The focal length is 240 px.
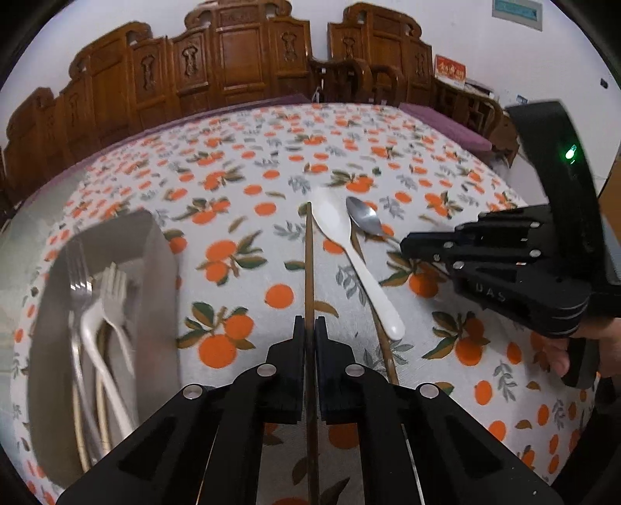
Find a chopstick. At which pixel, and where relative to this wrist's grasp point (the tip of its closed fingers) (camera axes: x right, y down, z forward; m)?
(308, 248), offset (-0.001, -0.048, 0.068)

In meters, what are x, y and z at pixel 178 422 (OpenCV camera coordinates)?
(-0.038, 0.046, 0.050)

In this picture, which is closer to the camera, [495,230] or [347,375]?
[347,375]

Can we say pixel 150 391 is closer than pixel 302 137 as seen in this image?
Yes

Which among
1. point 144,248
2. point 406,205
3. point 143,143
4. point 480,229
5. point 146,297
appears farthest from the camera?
point 143,143

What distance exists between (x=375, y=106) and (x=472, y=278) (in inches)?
25.15

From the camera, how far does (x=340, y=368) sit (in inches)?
3.27

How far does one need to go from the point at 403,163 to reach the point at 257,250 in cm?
26.0

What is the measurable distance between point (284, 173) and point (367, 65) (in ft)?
1.95

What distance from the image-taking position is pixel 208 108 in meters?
0.88

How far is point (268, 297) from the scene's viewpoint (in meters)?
0.17

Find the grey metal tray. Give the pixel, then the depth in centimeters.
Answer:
(155, 248), 13.8 centimeters

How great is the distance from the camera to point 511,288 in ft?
0.27

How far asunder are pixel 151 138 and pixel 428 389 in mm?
632

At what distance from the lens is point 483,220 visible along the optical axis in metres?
0.15

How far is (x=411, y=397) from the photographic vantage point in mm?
65

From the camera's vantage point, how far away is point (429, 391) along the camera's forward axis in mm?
64

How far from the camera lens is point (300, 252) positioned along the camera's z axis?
0.20 m

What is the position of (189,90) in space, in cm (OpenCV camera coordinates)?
(-56.6, -81.6, 79.4)
